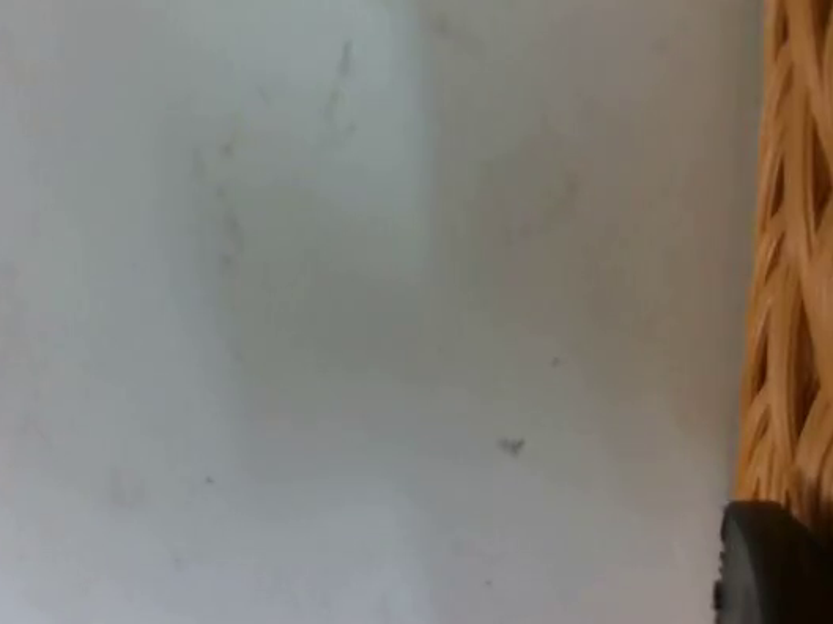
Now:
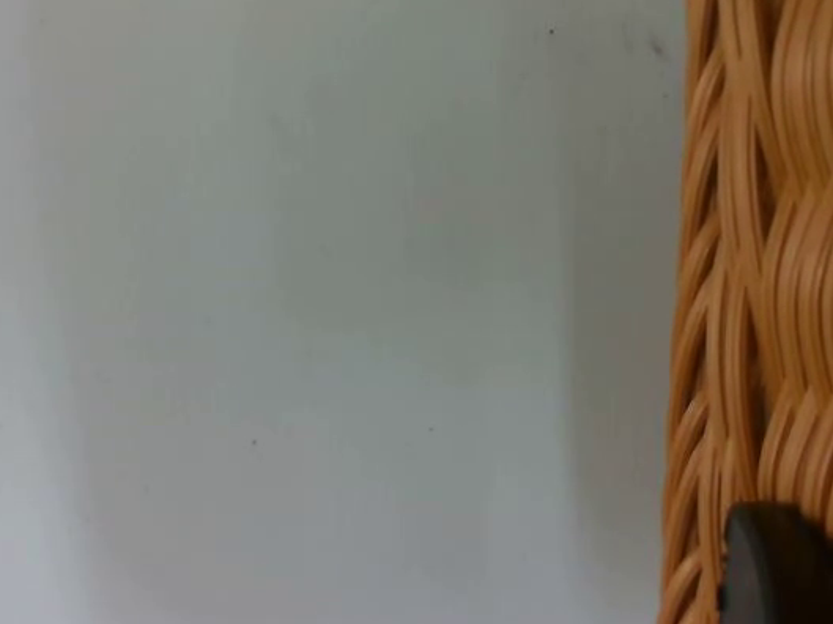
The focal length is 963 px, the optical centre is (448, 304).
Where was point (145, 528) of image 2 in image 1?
out of view
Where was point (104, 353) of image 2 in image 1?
out of view
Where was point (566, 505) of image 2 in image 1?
out of view
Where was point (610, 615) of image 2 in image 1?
out of view
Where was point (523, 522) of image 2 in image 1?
out of view
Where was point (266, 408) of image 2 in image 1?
out of view
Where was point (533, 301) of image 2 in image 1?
out of view
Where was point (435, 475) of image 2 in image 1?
out of view
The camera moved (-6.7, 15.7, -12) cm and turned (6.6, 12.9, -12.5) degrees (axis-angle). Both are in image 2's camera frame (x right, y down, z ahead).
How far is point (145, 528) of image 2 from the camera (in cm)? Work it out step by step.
In image 1: out of view, so can't triangulate
Depth: about 22.6 cm
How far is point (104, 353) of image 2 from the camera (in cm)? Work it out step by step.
In image 1: out of view, so can't triangulate
Depth: about 21.9 cm
